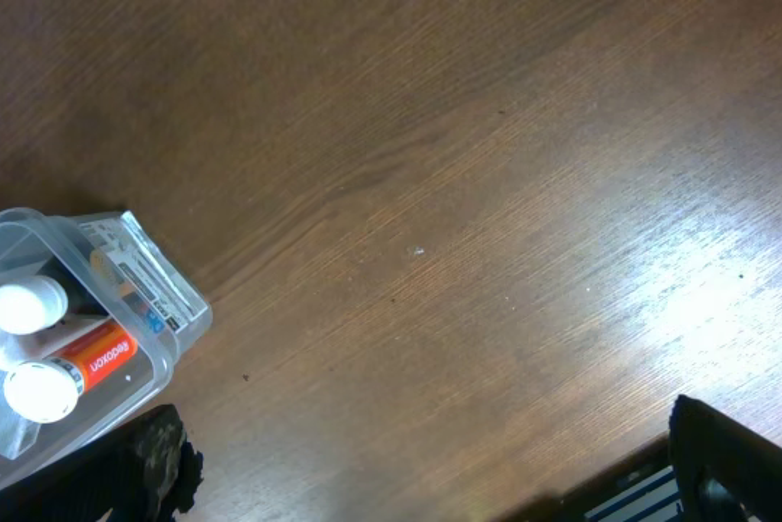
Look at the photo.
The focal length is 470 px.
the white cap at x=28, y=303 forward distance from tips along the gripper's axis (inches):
5.8
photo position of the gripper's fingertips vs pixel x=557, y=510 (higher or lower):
higher
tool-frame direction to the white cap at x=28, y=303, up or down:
down
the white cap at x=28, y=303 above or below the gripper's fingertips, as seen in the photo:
above
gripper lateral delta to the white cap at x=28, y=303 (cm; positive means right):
-20.7
